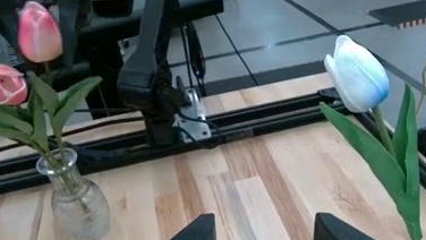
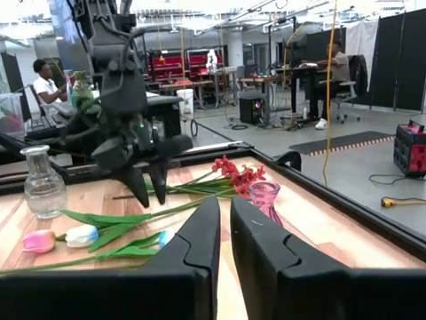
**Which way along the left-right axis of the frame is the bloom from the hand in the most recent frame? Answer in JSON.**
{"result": "left"}

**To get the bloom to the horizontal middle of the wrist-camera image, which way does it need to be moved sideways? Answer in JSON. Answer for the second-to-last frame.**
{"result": "left"}

